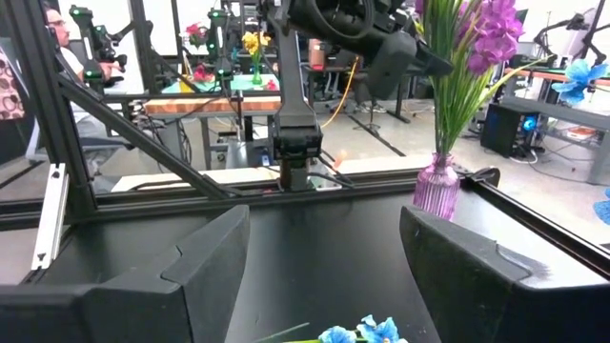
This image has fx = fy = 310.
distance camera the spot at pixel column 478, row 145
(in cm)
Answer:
352 cm.
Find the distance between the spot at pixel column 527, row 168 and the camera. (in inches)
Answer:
114 in.
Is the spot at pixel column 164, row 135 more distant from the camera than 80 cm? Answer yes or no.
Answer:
Yes.
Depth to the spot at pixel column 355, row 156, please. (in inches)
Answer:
125 in.
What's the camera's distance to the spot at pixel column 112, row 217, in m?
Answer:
0.51 m.
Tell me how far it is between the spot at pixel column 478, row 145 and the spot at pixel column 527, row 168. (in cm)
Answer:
68 cm.
